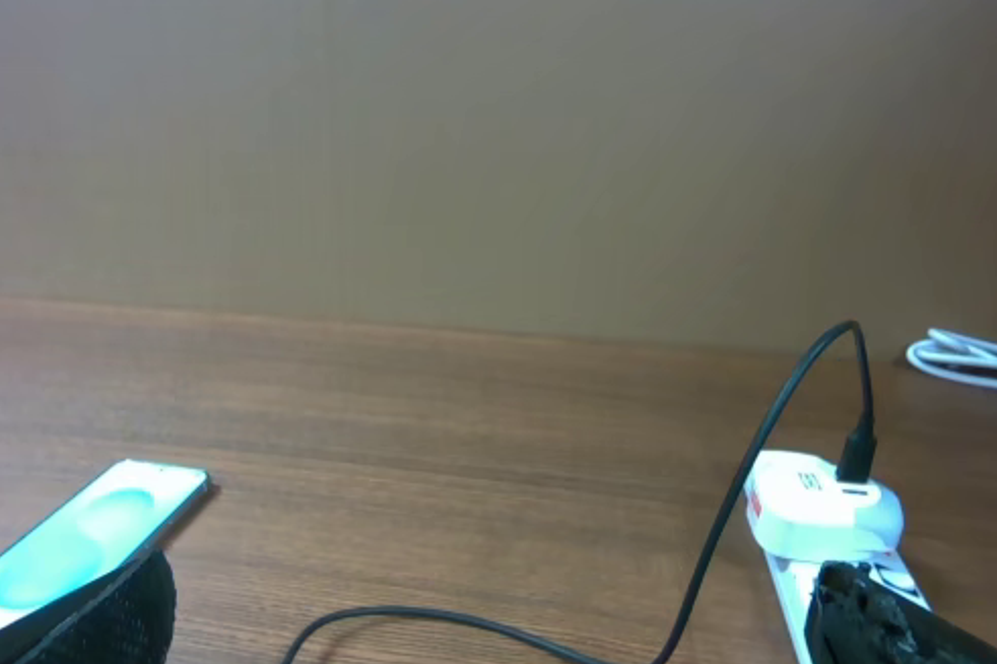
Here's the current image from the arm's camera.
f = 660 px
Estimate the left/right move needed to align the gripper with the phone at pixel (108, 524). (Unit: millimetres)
Left 217 millimetres
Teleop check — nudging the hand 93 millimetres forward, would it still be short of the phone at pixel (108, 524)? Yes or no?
Yes
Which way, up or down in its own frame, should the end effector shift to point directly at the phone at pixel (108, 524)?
Down
